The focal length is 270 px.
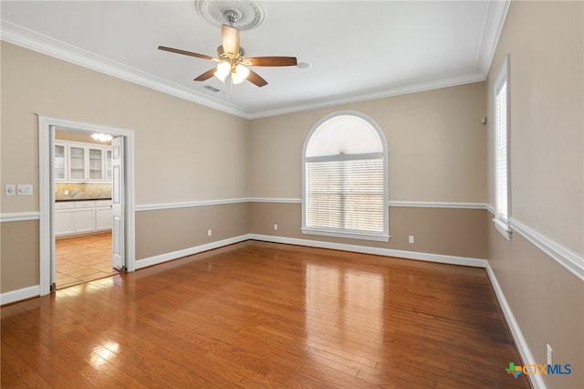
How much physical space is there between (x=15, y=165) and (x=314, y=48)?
378 centimetres

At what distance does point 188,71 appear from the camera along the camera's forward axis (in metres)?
4.14

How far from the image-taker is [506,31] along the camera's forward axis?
2.58 metres

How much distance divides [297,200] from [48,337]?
4.39 m

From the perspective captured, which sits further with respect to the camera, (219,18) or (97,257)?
(97,257)

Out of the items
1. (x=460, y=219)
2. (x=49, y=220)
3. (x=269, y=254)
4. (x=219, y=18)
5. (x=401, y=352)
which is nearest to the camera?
(x=401, y=352)

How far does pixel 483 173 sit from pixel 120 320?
16.8 ft

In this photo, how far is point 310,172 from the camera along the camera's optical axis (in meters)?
5.88

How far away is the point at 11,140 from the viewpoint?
305 cm

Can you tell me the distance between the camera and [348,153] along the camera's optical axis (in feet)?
17.9

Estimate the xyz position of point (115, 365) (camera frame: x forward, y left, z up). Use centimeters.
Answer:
(200, 130, -126)

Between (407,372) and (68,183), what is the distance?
8839mm

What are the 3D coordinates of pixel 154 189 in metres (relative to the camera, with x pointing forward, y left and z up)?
(4.54, 2.30, 0.08)

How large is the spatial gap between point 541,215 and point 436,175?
311cm

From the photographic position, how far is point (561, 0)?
1344 millimetres

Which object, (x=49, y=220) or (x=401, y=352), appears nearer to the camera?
(x=401, y=352)

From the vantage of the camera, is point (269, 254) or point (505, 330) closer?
point (505, 330)

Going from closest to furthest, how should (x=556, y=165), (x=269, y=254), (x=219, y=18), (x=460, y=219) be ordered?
(x=556, y=165), (x=219, y=18), (x=460, y=219), (x=269, y=254)

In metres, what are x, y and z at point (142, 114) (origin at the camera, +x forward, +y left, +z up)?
(4.34, 2.39, 1.28)

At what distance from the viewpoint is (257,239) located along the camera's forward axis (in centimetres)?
654

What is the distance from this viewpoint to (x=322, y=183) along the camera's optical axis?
574 centimetres

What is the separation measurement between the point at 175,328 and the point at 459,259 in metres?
4.23

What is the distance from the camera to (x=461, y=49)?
11.5 ft
